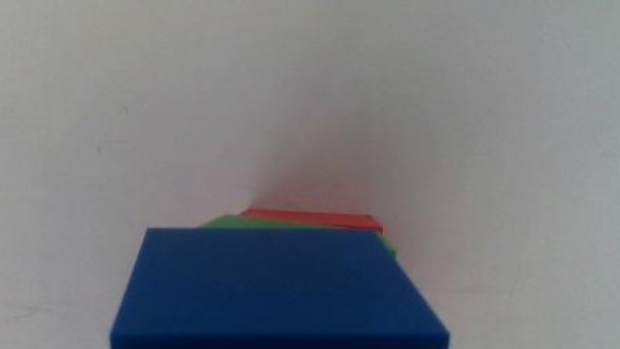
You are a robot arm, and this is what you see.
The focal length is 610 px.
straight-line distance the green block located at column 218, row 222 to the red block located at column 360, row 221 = 0.054 meters
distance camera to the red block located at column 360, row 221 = 0.233 meters
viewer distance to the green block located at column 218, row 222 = 0.223 meters
